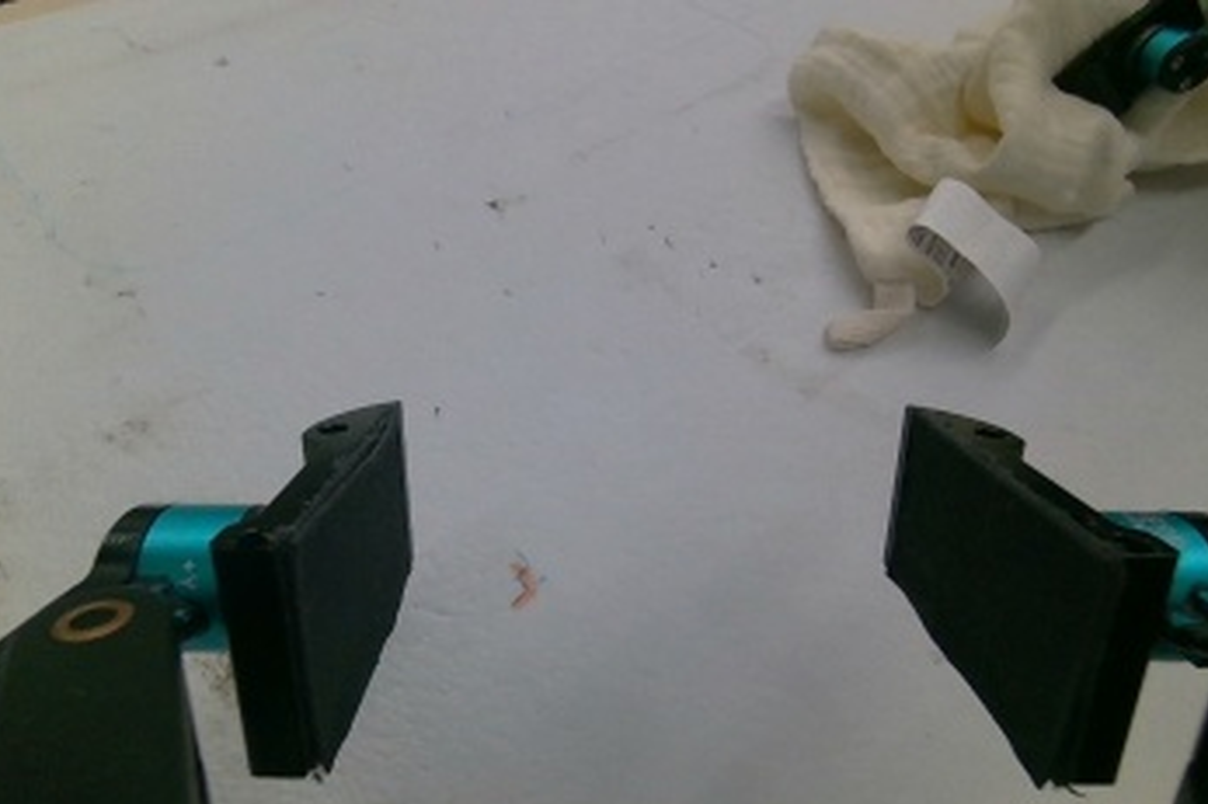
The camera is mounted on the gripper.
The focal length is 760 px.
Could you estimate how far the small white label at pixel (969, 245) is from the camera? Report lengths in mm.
Around 215 mm.
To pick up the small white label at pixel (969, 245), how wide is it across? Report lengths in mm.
About 24 mm across.
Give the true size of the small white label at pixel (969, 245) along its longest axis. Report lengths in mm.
Around 38 mm, longest side.
